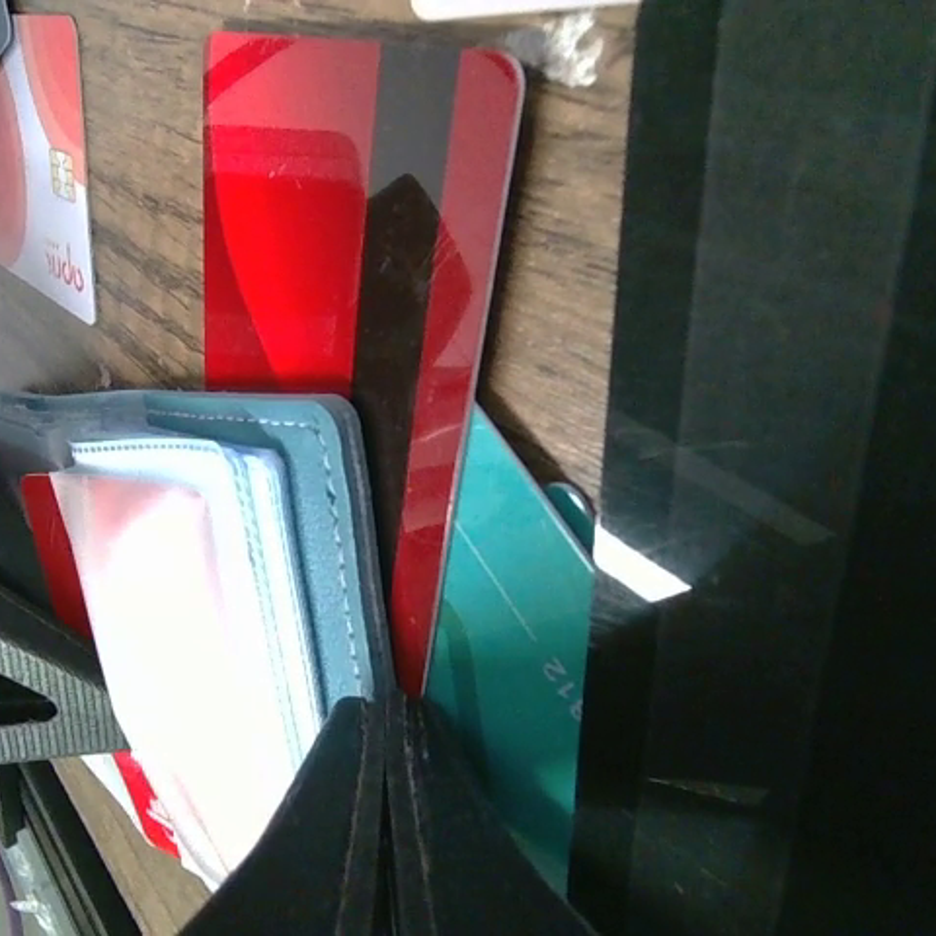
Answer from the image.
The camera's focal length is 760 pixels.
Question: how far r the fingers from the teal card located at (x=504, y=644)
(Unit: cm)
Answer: The distance from the fingertips to the teal card located at (x=504, y=644) is 2.5 cm.

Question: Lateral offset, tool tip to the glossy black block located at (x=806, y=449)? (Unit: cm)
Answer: Measured left/right from the fingertips, the glossy black block located at (x=806, y=449) sits 2.9 cm to the right.

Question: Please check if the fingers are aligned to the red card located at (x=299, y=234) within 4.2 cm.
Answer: Nope.

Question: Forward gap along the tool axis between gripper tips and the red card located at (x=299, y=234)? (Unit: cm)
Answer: Looking down the gripper's axis, the fingertips are behind the red card located at (x=299, y=234) by 2.3 cm.

